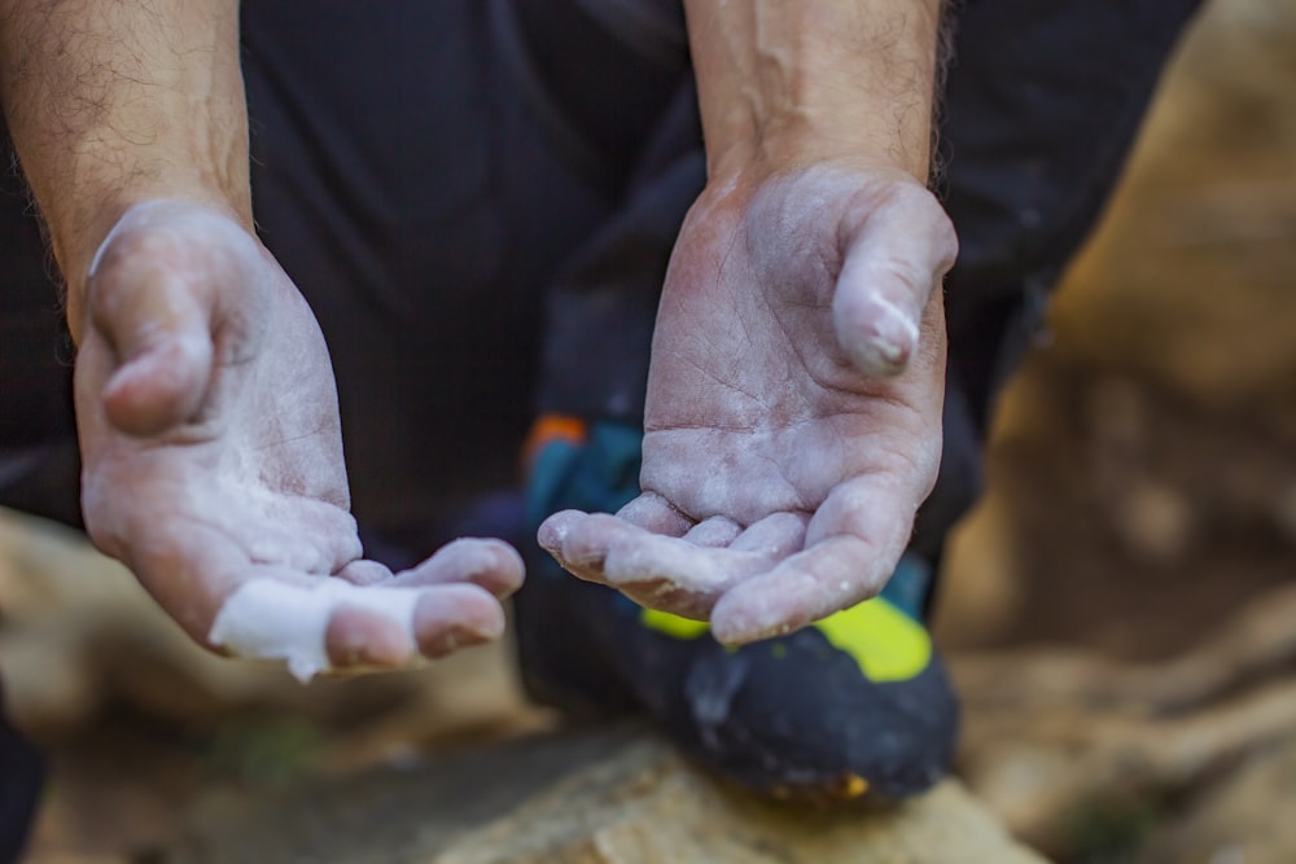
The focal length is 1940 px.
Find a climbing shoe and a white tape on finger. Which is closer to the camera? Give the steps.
Climbing shoe: pixel (741, 694), depth ≈ 70.6 cm
White tape on finger: pixel (298, 618), depth ≈ 51.4 cm
Compare the depths: 51.4 < 70.6
Closer to the camera: white tape on finger
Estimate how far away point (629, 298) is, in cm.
77.4
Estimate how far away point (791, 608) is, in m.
0.520
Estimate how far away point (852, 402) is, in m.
0.575
